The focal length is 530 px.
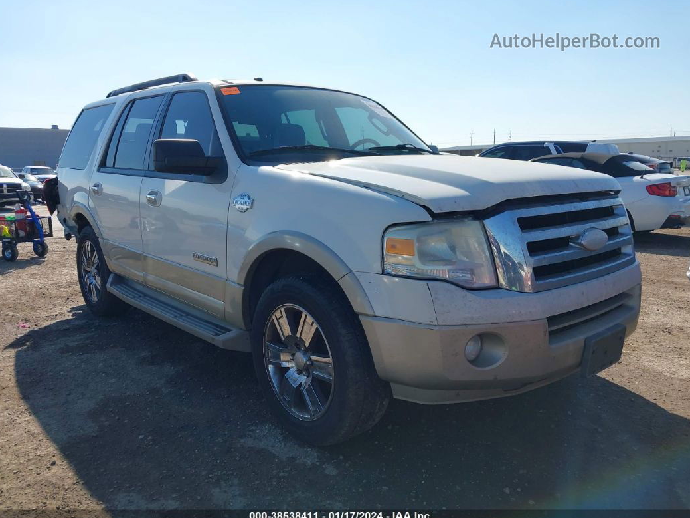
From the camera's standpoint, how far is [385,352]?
2380mm

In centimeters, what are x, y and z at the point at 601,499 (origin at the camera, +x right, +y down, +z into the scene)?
(118, 110, 242)

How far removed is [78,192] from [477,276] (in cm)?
441

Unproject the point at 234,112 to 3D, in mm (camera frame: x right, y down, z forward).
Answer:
(-734, -973, 3514)

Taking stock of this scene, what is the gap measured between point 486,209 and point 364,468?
1.43 m

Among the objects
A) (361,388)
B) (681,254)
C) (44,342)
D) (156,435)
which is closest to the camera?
(361,388)

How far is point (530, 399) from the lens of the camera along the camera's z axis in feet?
11.1

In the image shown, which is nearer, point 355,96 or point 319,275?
point 319,275

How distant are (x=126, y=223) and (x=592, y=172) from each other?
11.5 feet

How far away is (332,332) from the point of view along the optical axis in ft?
8.35

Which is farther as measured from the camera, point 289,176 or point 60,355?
point 60,355

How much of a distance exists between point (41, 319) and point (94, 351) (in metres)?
1.38

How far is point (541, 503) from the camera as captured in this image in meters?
2.39

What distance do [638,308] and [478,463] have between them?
127 centimetres

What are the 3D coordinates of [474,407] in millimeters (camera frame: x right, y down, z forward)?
(817, 933, 3326)

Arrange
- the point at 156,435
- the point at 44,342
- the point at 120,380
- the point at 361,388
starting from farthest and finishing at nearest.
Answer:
1. the point at 44,342
2. the point at 120,380
3. the point at 156,435
4. the point at 361,388

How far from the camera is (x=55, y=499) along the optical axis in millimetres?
2510

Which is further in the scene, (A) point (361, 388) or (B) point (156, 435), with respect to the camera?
(B) point (156, 435)

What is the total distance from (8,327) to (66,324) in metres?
0.53

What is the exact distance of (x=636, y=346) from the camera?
4.27 metres

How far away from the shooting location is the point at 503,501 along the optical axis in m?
2.42

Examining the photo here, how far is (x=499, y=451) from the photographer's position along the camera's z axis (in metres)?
2.82

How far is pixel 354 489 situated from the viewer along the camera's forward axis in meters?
2.51
